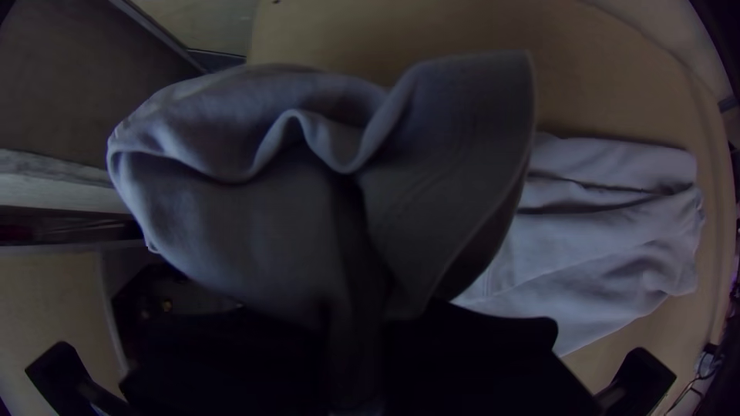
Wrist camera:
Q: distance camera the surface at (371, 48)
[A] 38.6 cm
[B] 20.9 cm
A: [B]
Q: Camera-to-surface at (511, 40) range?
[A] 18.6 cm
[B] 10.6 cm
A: [A]
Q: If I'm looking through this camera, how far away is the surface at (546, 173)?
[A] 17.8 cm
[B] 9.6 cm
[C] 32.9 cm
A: [A]
